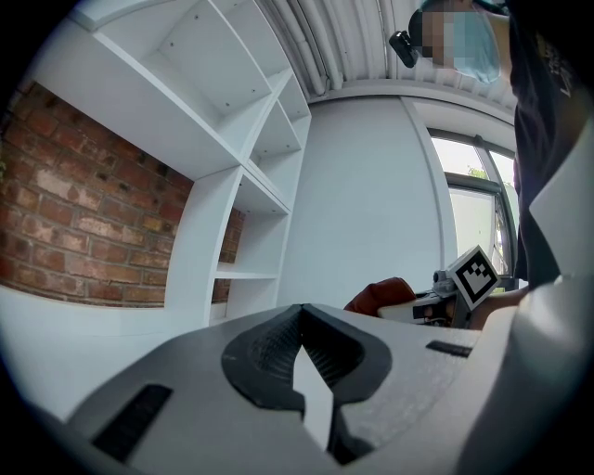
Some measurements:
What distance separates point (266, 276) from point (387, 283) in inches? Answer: 14.1
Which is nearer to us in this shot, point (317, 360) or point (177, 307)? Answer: point (317, 360)
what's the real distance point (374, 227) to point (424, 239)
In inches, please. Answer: 11.5
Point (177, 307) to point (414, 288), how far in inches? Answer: 37.8
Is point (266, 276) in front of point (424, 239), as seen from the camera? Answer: yes
